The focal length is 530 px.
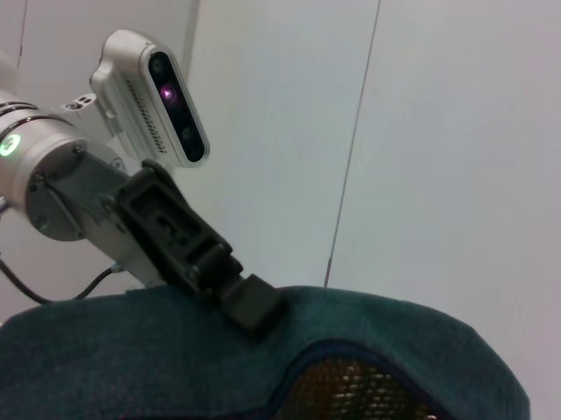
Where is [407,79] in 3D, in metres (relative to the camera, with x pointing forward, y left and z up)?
(0.533, -0.121, 0.133)

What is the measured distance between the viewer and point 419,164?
1.660 ft

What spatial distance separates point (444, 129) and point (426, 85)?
53mm

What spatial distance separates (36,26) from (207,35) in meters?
0.403

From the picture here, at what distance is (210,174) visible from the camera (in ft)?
3.248

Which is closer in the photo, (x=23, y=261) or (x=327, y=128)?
(x=327, y=128)

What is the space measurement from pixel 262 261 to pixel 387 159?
11.55 inches

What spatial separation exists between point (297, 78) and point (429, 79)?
25.9 cm

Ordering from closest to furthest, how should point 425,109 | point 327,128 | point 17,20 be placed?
point 425,109 < point 327,128 < point 17,20

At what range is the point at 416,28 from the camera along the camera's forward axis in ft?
1.738

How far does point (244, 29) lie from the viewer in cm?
90.5

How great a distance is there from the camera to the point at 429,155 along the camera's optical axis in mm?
497

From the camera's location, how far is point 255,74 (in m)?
0.849

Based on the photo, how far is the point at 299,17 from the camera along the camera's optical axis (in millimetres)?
738

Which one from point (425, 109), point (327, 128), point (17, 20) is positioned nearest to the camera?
point (425, 109)

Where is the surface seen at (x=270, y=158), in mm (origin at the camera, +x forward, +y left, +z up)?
(780, 24, 78)

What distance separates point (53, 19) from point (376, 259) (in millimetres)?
998

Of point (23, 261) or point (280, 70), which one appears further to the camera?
point (23, 261)

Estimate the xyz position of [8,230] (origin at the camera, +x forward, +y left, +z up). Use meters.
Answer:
(1.218, 0.633, -0.043)

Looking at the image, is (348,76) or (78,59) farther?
(78,59)

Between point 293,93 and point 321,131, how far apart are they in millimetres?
103

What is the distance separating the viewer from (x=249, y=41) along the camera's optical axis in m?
0.882

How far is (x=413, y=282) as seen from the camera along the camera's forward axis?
500 millimetres
